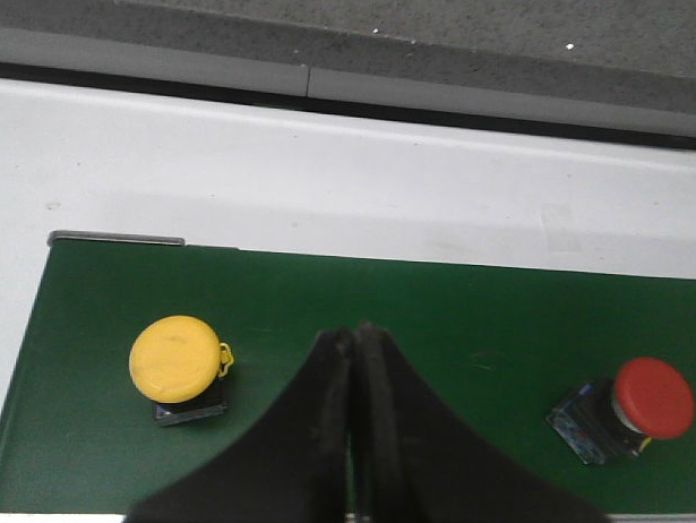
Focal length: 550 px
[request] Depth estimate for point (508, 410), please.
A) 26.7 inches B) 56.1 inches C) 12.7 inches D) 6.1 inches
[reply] C)
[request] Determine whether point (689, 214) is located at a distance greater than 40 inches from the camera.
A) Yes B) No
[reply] B)
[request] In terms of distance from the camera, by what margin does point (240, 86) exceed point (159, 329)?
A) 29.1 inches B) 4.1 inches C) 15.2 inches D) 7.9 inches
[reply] D)
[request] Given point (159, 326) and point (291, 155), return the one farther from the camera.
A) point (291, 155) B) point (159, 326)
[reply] A)
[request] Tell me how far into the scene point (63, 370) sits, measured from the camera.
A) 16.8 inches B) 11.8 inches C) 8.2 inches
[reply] B)
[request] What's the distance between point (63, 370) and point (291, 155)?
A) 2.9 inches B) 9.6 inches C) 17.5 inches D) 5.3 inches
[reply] B)
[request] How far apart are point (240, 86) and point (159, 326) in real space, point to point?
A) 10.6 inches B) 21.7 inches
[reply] A)
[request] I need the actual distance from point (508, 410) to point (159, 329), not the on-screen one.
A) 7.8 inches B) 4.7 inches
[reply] A)
